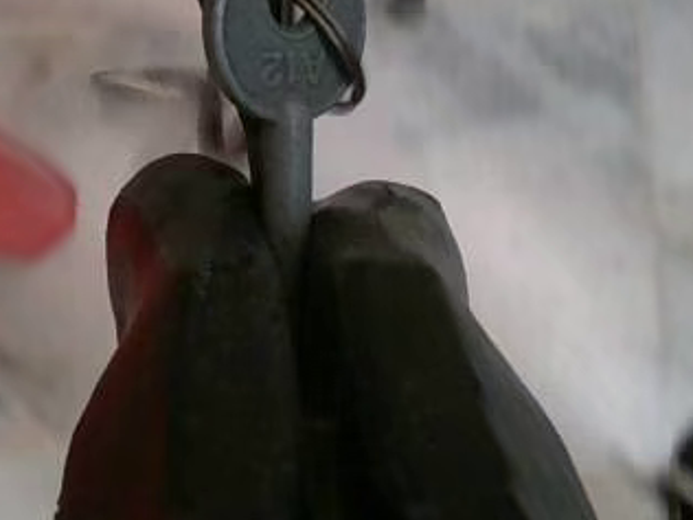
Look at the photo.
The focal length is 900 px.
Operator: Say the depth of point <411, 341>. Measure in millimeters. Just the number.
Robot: 69
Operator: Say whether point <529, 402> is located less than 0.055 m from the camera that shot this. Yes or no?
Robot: no
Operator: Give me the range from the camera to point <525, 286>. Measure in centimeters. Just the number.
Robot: 69.6
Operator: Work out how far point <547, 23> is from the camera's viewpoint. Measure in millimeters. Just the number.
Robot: 715
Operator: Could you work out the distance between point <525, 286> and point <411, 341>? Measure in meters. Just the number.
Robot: 0.640
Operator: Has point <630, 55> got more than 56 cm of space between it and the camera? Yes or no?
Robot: yes
